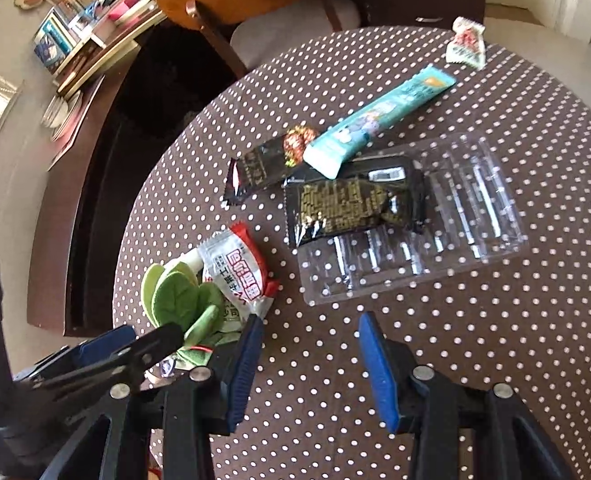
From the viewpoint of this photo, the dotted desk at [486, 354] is 135 mm away.
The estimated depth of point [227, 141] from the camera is 255 mm.
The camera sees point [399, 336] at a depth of 160 mm.
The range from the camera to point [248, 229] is 219 mm.
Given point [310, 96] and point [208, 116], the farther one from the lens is point [208, 116].
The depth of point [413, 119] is 196 mm.
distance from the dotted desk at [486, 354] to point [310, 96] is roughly 254 mm
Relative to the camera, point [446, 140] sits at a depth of 181 mm.
